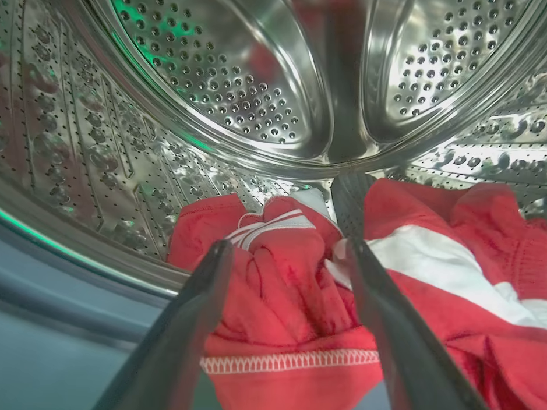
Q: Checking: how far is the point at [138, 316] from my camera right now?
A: 5.6 in
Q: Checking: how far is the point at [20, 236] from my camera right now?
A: 5.3 in
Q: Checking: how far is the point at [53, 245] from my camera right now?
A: 5.6 in
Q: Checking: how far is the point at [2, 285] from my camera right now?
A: 4.6 in
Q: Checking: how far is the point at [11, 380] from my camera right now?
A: 4.0 in
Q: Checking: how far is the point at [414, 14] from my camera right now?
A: 10.8 in
